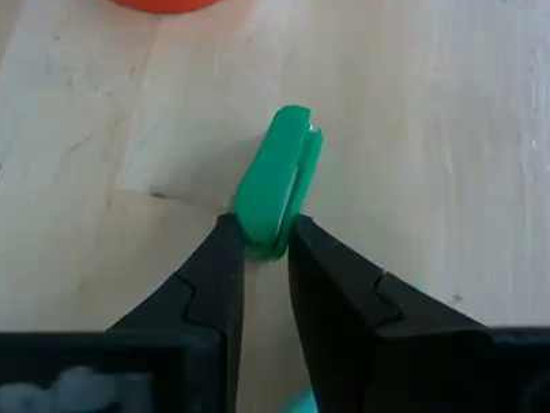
Estimate the small green stapler at (278, 181)'s real width, not how big it looks in the image. Answer in mm. Roughly is fine. Tell me briefly. Answer: Maybe 15 mm.
Find the distance between the small green stapler at (278, 181) and the camera. Answer in mm. Roughly is fine. Tell me briefly. Answer: That's 107 mm.
